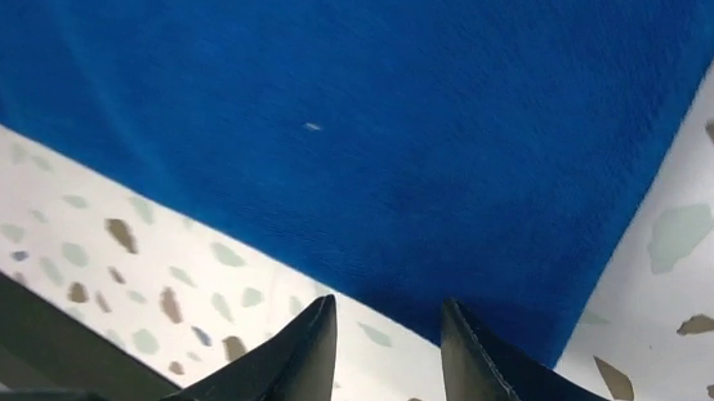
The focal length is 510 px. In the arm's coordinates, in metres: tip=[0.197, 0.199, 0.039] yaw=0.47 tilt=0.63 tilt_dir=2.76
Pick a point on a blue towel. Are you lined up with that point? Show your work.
Blue towel: at (428, 117)
Where the gripper would land if it went straight down: (415, 279)
Gap right in the image: about 0.004 m
Gap up in the image: about 0.053 m
Image right, in the arm's axes = (cos(yaw), sin(yaw)) = (cos(0.47), sin(0.47)) = (0.892, 0.453)
Image up, in the arm's axes = (-sin(yaw), cos(yaw)) = (-0.453, 0.892)
Move = gap right * image right + gap up * image up = 0.004 * (0.892, 0.453) + 0.053 * (-0.453, 0.892) = (-0.020, 0.049) m
Target = tip + move = (0.197, 0.199) + (-0.020, 0.049) = (0.177, 0.248) m
Length of the move = sqrt((-0.020)^2 + 0.049^2) = 0.053 m
Lined up (within 0.02 m)? 0.053 >= 0.02, so no
